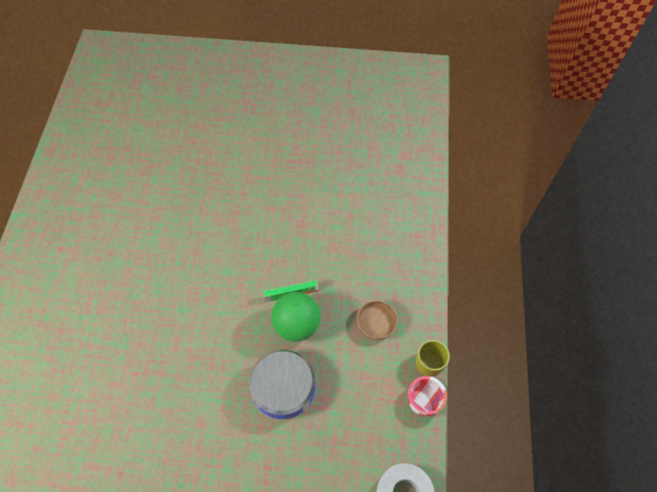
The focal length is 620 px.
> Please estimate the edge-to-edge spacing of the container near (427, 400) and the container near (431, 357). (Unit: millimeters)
6 mm
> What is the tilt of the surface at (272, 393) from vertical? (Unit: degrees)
90 degrees
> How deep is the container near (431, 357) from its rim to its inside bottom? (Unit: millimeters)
34 mm
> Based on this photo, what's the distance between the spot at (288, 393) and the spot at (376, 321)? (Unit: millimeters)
162 mm
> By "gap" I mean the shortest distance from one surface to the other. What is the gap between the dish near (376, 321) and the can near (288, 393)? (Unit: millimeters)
85 mm
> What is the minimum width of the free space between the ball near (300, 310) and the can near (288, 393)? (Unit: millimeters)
13 mm
